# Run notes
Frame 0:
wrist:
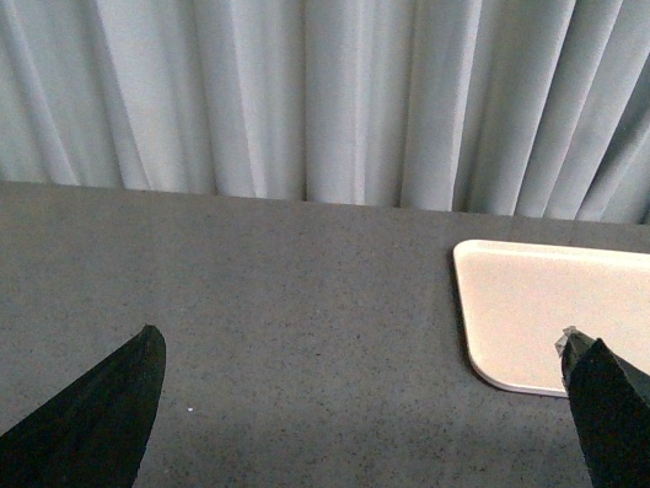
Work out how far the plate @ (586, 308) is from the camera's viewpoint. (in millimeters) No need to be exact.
approx. 500 millimeters
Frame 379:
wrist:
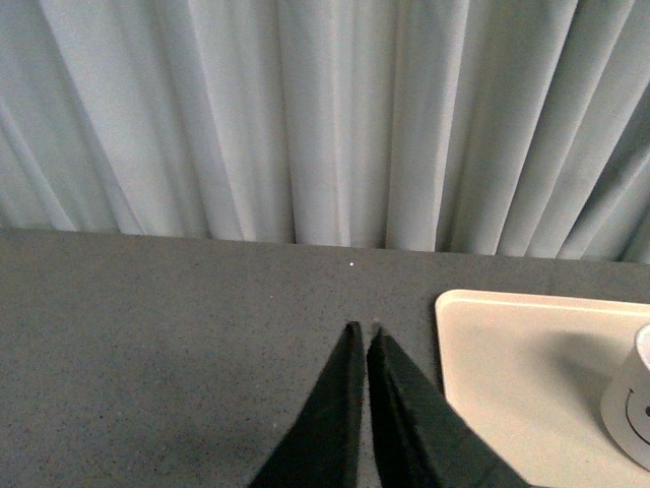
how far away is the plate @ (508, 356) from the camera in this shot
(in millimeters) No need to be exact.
approx. 415 millimeters
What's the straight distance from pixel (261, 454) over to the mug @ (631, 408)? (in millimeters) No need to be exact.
approx. 292 millimeters
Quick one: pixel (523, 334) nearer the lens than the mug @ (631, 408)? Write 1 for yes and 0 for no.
0
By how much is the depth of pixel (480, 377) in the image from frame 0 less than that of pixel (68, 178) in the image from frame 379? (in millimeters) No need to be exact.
177 millimeters
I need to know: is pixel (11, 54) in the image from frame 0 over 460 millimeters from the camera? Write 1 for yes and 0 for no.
1
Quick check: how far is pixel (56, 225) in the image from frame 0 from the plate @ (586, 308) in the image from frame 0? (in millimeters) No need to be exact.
approx. 638 millimeters
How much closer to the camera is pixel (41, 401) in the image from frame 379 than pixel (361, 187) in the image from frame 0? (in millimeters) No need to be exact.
321 millimeters
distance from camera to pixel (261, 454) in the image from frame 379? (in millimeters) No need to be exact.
approx. 327 millimeters
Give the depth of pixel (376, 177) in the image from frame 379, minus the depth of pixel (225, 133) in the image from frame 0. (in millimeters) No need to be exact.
-107 millimeters
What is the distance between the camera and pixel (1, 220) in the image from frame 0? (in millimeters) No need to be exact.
approx. 642 millimeters
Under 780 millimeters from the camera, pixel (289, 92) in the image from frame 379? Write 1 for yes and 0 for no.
1
